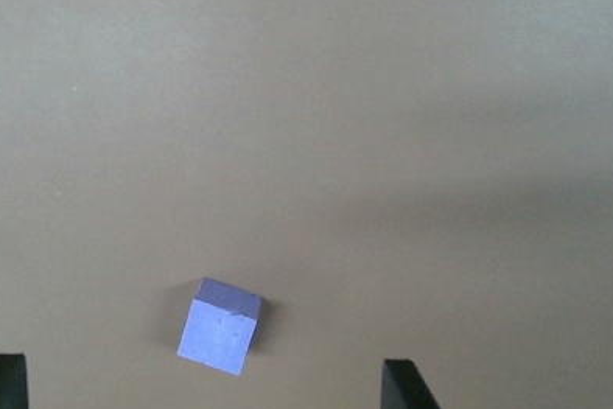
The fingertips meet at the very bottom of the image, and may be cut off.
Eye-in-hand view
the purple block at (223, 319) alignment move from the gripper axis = left by 0.8cm, then down by 11.5cm
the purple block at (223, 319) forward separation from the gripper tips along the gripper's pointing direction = 38.0cm
